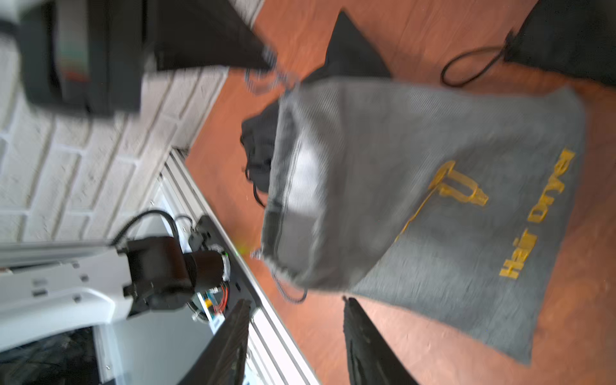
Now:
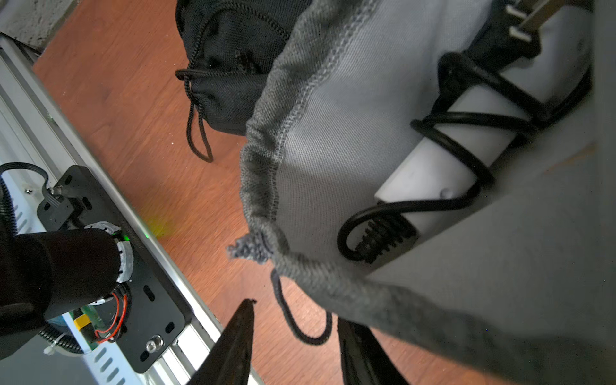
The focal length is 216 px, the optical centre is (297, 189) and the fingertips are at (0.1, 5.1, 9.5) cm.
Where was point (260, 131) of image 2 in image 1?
[271, 200]
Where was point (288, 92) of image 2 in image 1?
[279, 183]
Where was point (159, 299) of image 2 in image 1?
[243, 291]
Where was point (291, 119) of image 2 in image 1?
[286, 192]
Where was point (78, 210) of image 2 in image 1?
[205, 239]
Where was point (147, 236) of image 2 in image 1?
[236, 254]
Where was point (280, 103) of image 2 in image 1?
[277, 187]
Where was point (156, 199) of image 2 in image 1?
[240, 231]
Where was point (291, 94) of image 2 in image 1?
[281, 183]
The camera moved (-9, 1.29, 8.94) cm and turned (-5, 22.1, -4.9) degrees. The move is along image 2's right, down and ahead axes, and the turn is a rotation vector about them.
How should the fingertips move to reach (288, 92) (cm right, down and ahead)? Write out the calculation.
Match in image 1: (279, 183)
Lens distortion: small
With the camera's turn undone = (279, 183) rotated by (5, -22.1, 4.9) degrees = (189, 156)
Parallax in x = 189 - 288 = -99 px
Pixels from centre = 189 - 297 = -108 px
Depth = (focal length * move right - pixels from centre * move ahead) / parallax = (216 * (-9) - (-108) * 8.94) / (-99) = (-1944 - (-965.52)) / (-99) = -978.48 / (-99) = 9.9 cm
Right of the camera ≈ -0.4 cm
Down from the camera ≈ -4.1 cm
From the fingertips = (right, down, depth) - fingertips = (-0.4, -4.1, 9.9) - (0.1, 5.1, 9.5) = (-0.5, -9.2, 0.4) cm
Between the fingers? no
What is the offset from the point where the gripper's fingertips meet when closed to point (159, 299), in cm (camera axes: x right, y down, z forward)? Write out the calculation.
Match in image 1: (243, 291)
Lens distortion: small
With the camera's turn undone = (243, 291) rotated by (5, -22.1, 4.9) degrees = (134, 277)
Parallax in x = 134 - 159 = -25 px
Pixels from centre = 134 - 297 = -163 px
Depth = (focal length * move right - pixels from centre * move ahead) / parallax = (216 * (-9) - (-163) * 8.94) / (-25) = (-1944 - (-1457.22)) / (-25) = -486.78 / (-25) = 19.5 cm
Right of the camera ≈ -12.4 cm
Down from the camera ≈ 9.3 cm
From the fingertips = (right, down, depth) - fingertips = (-12.4, 9.3, 19.5) - (0.1, 5.1, 9.5) = (-12.5, 4.2, 10.0) cm
Between the fingers? no
